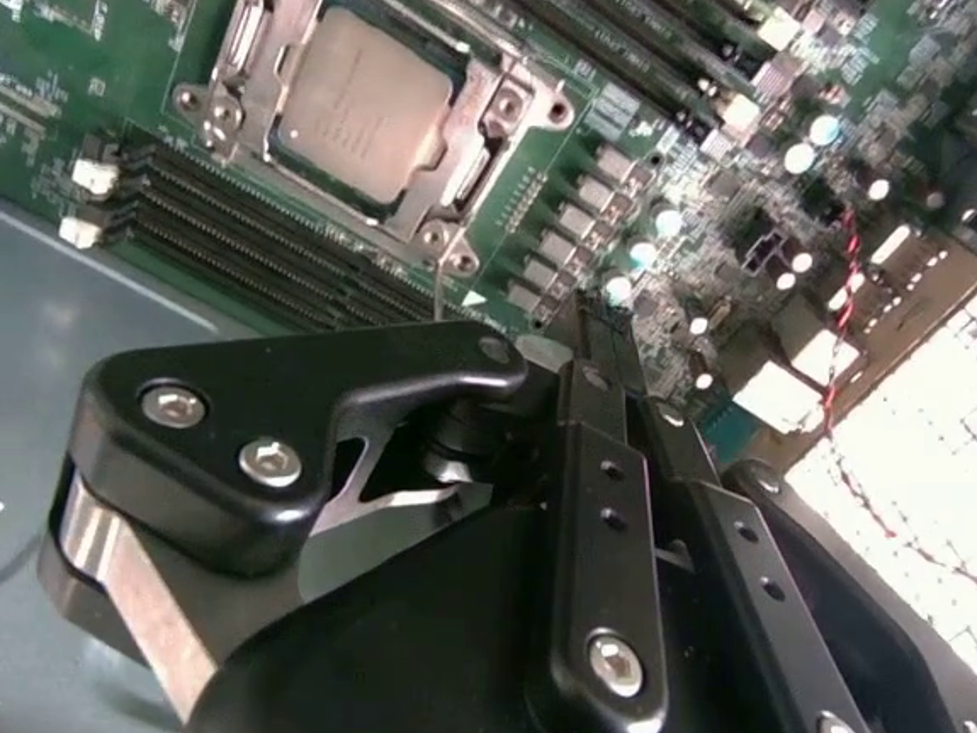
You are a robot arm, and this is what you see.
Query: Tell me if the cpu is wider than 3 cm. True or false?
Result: true
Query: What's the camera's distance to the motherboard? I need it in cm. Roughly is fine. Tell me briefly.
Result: 19 cm or so.
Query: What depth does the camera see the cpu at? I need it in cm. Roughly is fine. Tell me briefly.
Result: 19 cm, roughly.
